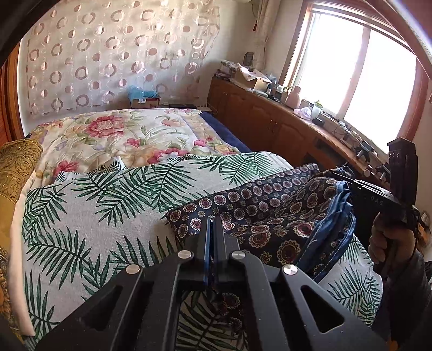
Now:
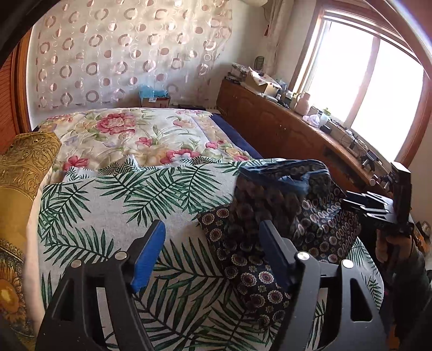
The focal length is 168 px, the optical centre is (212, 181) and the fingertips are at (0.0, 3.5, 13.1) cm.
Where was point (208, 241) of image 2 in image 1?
[176, 239]
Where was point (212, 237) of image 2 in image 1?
[180, 234]
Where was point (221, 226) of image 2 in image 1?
[187, 221]
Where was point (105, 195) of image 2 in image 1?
[80, 196]
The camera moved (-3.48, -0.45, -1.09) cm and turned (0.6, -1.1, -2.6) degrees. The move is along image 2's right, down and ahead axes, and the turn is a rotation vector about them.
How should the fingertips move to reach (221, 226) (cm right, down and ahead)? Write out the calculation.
Same point in image 1: (187, 221)
Lens distortion: small
Without the rotation = (187, 221) rotated by (-0.6, 1.1, 2.6) degrees = (188, 222)
Parallax in x = 188 - 221 = -33 px
Pixels from centre = 188 - 212 = -24 px
Depth = (focal length · move right - pixels from centre · move ahead) / parallax = (168 · (-3.48) - (-24) · (-1.09)) / (-33) = (-584.64 - 26.16) / (-33) = -610.8 / (-33) = 18.5 cm
Right of the camera = (x - centre x) · depth / focal length = (221 - 212) · 18.5 / 168 = 1.0 cm
Down from the camera = (y - centre y) · depth / focal length = (226 - 181) · 18.5 / 168 = 5.0 cm
From the fingertips = (right, down, depth) - fingertips = (1.0, 5.0, 18.5) - (0.0, 3.5, 13.1) = (1.0, 1.5, 5.4) cm
Is that point where the fingertips would close? no
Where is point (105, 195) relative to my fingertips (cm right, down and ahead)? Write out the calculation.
Same point in image 1: (80, 196)
Lens distortion: too large to triangulate
Depth ≈ 19.1 cm
Right of the camera ≈ -14.4 cm
Down from the camera ≈ 1.8 cm
From the fingertips = (right, down, depth) - fingertips = (-14.4, 1.8, 19.1) - (0.0, 3.5, 13.1) = (-14.4, -1.7, 6.0) cm
Is that point where the fingertips would close? no
